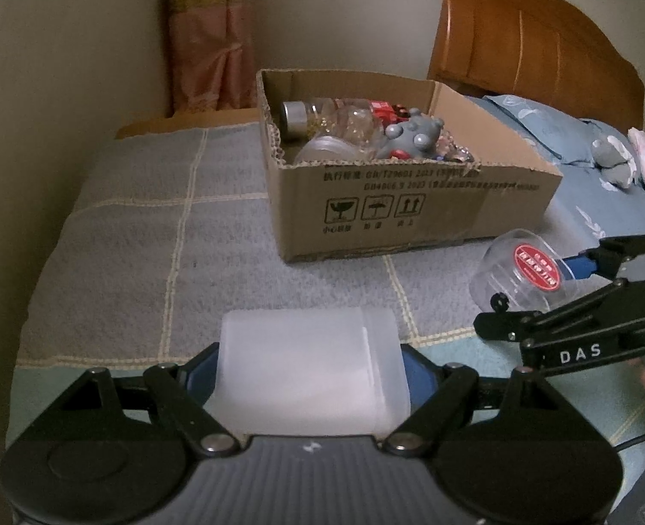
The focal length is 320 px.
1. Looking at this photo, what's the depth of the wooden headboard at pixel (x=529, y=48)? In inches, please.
34.4 in, roughly.
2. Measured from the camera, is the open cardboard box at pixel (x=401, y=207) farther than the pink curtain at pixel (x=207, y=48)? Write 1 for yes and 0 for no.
0
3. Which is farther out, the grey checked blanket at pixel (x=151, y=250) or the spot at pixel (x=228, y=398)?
The grey checked blanket at pixel (x=151, y=250) lies farther out.
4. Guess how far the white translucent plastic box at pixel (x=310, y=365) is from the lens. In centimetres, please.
It's about 12.3 cm away.
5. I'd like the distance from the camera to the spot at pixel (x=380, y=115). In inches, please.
It's 13.1 in away.
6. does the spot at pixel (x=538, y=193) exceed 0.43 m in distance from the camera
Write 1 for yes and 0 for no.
0
